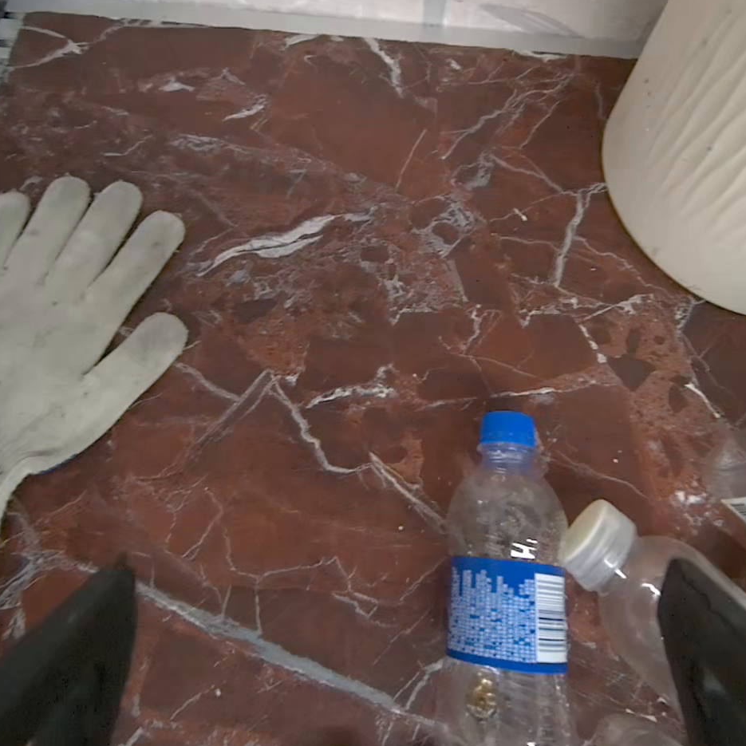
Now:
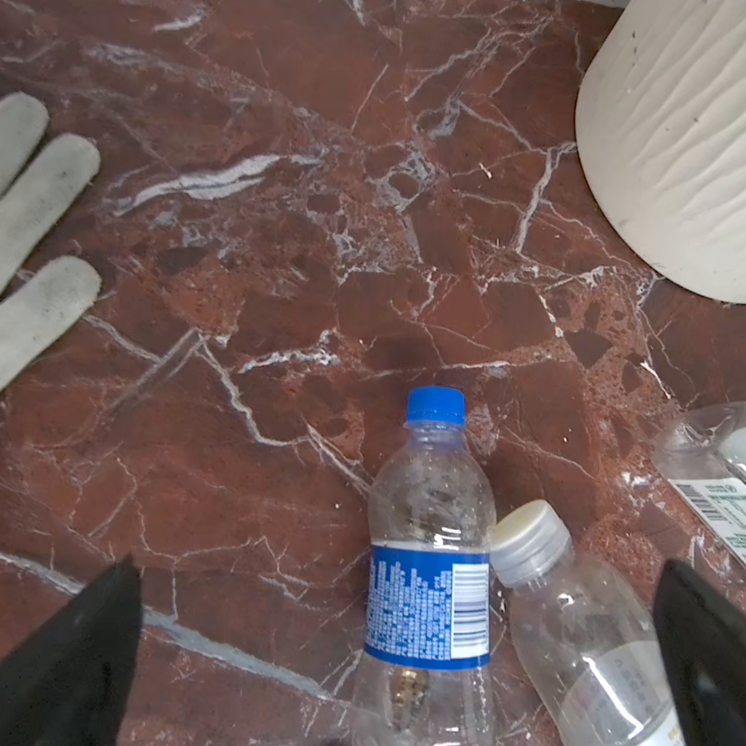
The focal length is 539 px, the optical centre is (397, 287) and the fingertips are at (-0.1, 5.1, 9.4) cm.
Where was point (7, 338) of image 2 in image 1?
[113, 385]
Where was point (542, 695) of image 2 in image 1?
[616, 709]
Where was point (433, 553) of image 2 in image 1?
[515, 562]
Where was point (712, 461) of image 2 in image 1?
out of view
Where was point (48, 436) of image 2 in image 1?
[147, 469]
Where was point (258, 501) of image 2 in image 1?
[329, 524]
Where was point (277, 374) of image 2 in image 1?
[340, 408]
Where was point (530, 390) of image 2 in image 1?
[577, 414]
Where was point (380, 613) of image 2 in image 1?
[466, 619]
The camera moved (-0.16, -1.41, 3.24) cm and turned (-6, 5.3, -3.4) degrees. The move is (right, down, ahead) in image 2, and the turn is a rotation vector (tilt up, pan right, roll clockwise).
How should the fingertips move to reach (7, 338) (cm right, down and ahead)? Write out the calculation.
Match in image 1: (113, 385)
Lens distortion: small
Without the rotation = (113, 385) rotated by (6, -5.3, 3.4) degrees = (46, 312)
Parallax in x = 46 − 7 = 39 px
Pixels from centre = 46 − 397 = -351 px
Depth = (focal length × move right − pixels from centre × move ahead) ÷ parallax = (539 × (-0.16) − (-351) × 3.24) ÷ 39 = (-86.24 − (-1137.24)) ÷ 39 = 1051 ÷ 39 = 26.9 cm
Right of the camera = (x − centre x) × depth ÷ focal length = (7 − 397) × 26.9 ÷ 539 = -19.5 cm
Down from the camera = (y − centre y) × depth ÷ focal length = (338 − 287) × 26.9 ÷ 539 = 2.5 cm
From the fingertips = (right, down, depth) − fingertips = (-19.5, 2.5, 26.9) − (-0.1, 5.1, 9.4) = (-19.4, -2.6, 17.5) cm
Between the fingers? no
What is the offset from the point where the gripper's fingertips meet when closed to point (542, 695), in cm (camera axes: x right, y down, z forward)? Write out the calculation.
Match in image 1: (616, 709)
Lens distortion: small
Without the rotation = (616, 709) rotated by (6, -5.3, 3.4) degrees = (526, 624)
Parallax in y = 624 − 695 = -71 px
Pixels from centre = 624 − 287 = 337 px
Depth = (focal length × move down − pixels from centre × move ahead) ÷ parallax = (539 × (-1.41) − 337 × 3.24) ÷ (-71) = (-759.99 − 1091.88) ÷ (-71) = -1851.87 ÷ (-71) = 26.1 cm
Right of the camera ≈ 7.1 cm
Down from the camera ≈ 18.5 cm
From the fingertips = (right, down, depth) − fingertips = (7.1, 18.5, 26.1) − (-0.1, 5.1, 9.4) = (7.2, 13.4, 16.7) cm
Between the fingers? no
